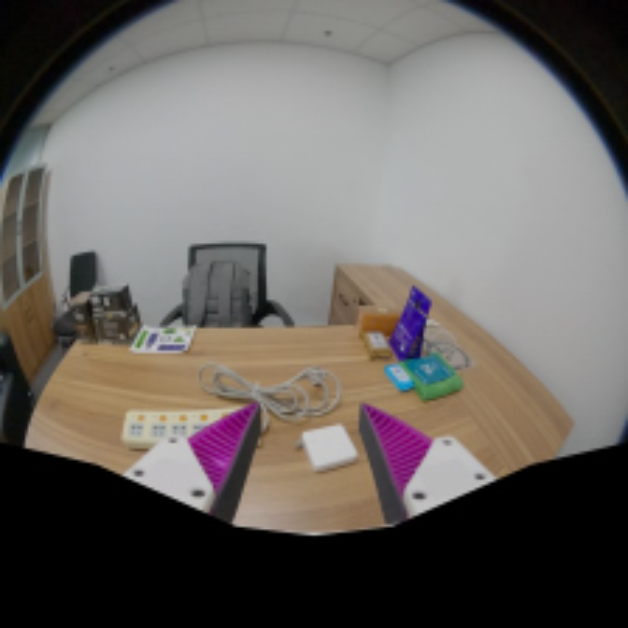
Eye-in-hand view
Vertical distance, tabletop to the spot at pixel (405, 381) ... 0.021 metres
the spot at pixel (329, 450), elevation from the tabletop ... 0.025 metres
